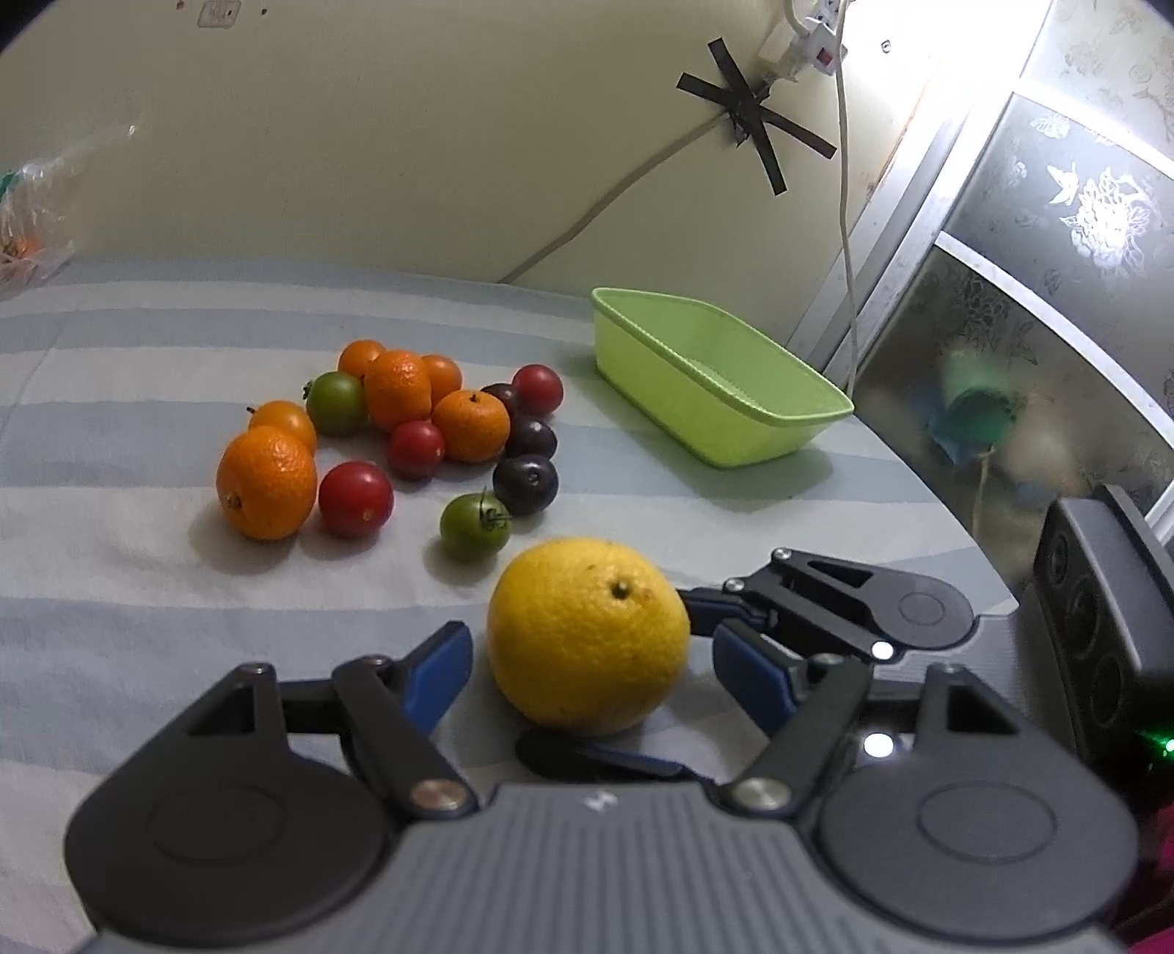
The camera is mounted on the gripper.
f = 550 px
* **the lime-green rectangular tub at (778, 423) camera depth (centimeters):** 30
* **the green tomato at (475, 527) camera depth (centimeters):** 20
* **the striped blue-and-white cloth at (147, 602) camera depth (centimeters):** 14
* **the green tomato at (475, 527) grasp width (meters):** 0.03
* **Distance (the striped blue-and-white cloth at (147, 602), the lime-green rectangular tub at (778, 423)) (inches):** 12
